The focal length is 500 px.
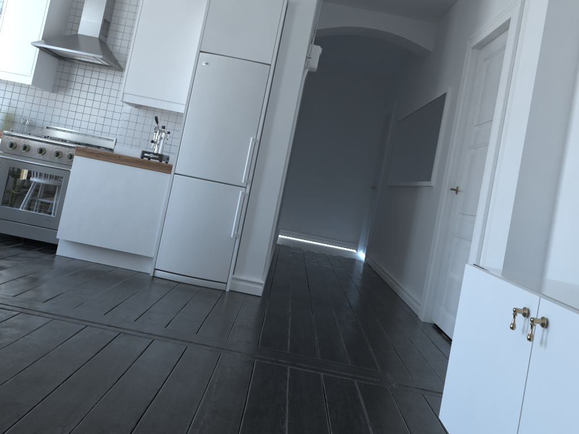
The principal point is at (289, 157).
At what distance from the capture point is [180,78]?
4.28 m

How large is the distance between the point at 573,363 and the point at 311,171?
7.62m

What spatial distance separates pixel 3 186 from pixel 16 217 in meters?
0.27

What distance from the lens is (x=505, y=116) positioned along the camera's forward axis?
3.31m

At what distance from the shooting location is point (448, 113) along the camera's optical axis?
465 cm

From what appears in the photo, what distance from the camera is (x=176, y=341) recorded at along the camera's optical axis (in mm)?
2565

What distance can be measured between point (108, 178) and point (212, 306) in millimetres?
1352

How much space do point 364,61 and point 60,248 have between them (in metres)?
5.63

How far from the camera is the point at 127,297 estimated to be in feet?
10.4

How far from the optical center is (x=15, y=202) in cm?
410

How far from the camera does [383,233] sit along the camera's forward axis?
6641mm

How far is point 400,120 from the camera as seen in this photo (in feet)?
22.5

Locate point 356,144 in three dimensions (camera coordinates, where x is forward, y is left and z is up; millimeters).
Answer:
(8809, -1185, 225)

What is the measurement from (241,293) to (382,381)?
1571mm

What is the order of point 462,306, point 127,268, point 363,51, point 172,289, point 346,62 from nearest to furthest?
point 462,306
point 172,289
point 127,268
point 363,51
point 346,62

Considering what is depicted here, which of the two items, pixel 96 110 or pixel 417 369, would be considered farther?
pixel 96 110

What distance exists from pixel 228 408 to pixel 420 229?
10.7ft

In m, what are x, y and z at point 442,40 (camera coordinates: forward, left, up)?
(5.44, -1.67, 1.28)

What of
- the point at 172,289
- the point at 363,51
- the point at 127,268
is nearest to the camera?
the point at 172,289

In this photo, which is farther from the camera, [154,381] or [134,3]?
[134,3]

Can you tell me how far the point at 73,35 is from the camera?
4587mm

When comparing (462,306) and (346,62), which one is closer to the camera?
(462,306)

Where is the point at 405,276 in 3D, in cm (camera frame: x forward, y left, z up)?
(505, -118, -121)
